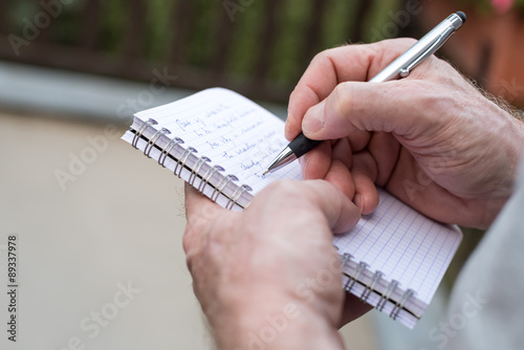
> Quick question, how long is the pen clip?
0.035 metres
> What does the pen clip measure across?
0.003 metres
> Compute the depth of the pen clip in camera coordinates.
0.411 metres
